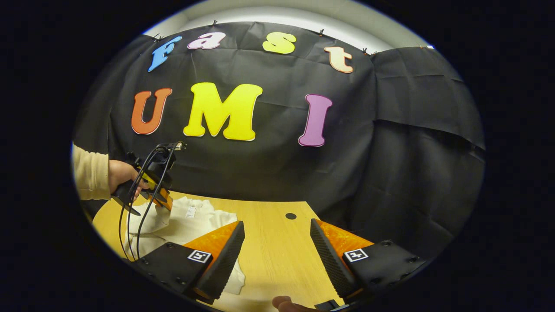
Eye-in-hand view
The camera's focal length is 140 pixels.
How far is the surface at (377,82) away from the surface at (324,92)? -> The straight-line distance between the surface at (377,82) and the surface at (324,92) is 18.9in.
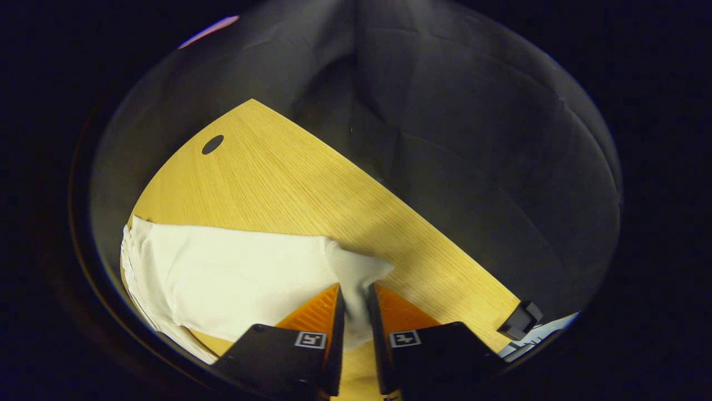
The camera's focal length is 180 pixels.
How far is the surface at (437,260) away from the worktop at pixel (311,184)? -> The straight-line distance between the surface at (437,260) and the worktop at pixel (311,184) is 6.2in.
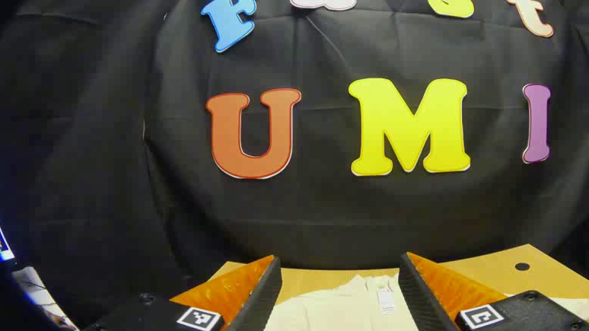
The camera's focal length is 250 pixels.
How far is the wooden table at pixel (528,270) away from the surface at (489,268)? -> The straight-line distance between the wooden table at pixel (528,270) and the surface at (489,268) is 5.1in.
